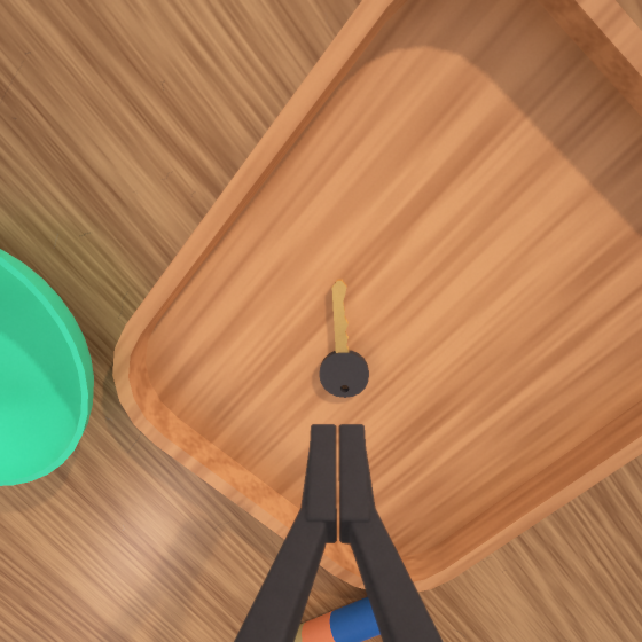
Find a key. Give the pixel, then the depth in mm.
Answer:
(343,359), 189 mm

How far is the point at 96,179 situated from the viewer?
0.18 meters

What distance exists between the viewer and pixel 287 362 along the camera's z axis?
0.644 ft

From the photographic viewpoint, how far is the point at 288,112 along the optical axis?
14.6 centimetres

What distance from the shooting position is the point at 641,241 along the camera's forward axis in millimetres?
164

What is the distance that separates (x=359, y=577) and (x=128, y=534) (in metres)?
0.14

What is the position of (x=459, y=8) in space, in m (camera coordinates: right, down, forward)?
(0.048, -0.108, 0.144)

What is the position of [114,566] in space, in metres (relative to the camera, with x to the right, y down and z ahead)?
(-0.129, 0.153, 0.259)

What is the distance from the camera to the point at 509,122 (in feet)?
0.51

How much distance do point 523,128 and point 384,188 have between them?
0.05 metres

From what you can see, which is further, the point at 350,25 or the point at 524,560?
the point at 524,560

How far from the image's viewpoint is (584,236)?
16.5cm

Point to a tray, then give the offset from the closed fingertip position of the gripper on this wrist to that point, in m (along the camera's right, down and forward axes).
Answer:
[443, 269], offset (0.046, -0.058, 0.044)

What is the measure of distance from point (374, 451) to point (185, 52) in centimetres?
19.2

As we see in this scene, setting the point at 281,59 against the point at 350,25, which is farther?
the point at 281,59

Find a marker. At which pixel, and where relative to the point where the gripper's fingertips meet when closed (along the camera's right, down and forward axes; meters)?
(342, 625), offset (0.007, 0.136, 0.105)

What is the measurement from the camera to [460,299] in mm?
178

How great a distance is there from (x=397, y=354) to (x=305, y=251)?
6.2 cm

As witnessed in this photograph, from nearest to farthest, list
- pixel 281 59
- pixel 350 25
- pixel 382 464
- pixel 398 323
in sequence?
pixel 350 25 < pixel 281 59 < pixel 398 323 < pixel 382 464

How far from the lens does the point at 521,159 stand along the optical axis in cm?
15.8
